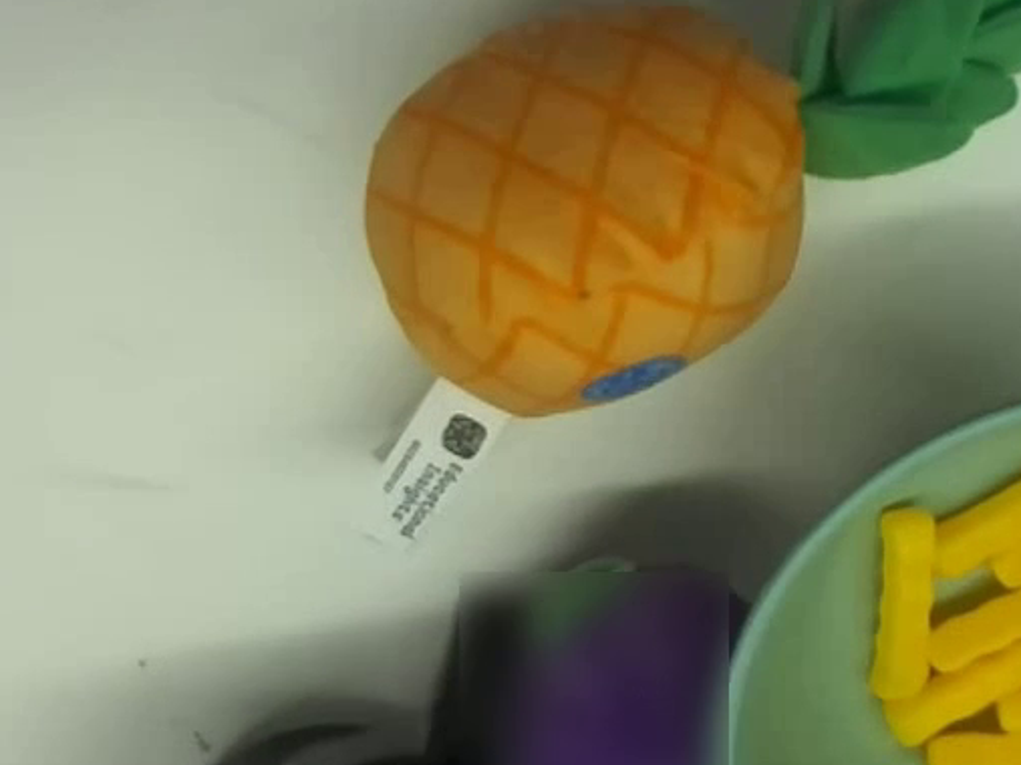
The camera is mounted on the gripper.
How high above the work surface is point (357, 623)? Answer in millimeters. It's 0 mm up.
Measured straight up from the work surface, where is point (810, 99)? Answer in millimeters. It's 46 mm up.
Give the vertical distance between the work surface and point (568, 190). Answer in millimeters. Its height is 78 mm.
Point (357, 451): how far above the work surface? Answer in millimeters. It's 0 mm up.
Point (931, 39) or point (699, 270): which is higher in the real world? It's point (699, 270).
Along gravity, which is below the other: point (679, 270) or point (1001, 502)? Point (1001, 502) is lower.
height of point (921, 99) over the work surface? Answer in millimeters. It's 45 mm up.
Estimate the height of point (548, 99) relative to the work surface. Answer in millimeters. Its height is 65 mm.
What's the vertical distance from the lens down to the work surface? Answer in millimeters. The camera is at 372 mm.
